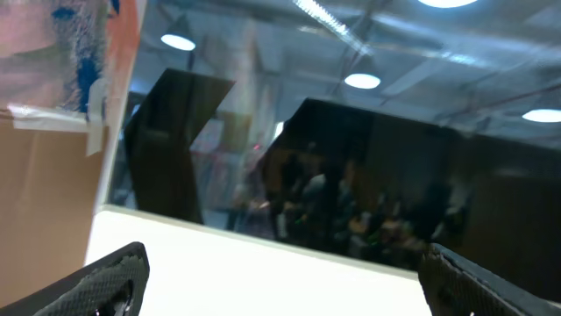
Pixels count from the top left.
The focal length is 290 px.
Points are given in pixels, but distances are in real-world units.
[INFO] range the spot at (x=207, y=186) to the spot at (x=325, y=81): 454 mm.
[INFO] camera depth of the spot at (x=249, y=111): 817 mm.
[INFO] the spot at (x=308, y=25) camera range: 800 mm.
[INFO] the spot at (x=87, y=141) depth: 702 mm.
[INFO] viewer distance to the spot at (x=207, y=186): 825 mm.
